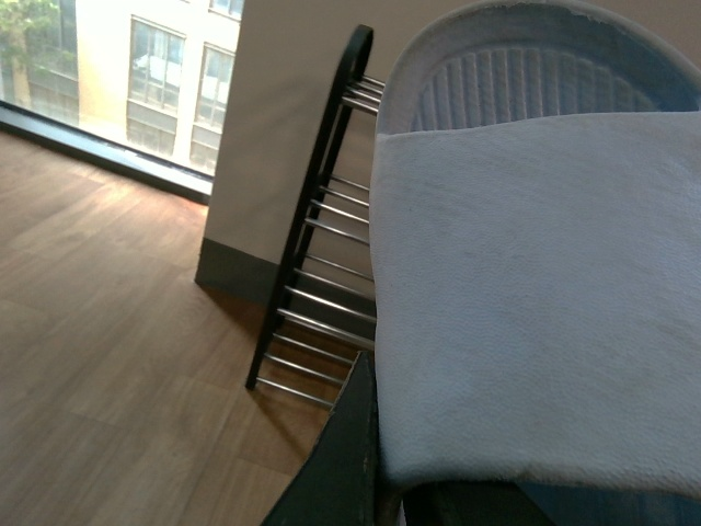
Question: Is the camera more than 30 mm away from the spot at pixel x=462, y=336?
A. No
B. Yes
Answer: B. Yes

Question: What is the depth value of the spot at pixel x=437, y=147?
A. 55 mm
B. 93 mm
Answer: B. 93 mm

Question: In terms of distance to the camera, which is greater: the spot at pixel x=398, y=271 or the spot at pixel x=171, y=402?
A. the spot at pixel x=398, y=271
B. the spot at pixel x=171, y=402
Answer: B. the spot at pixel x=171, y=402

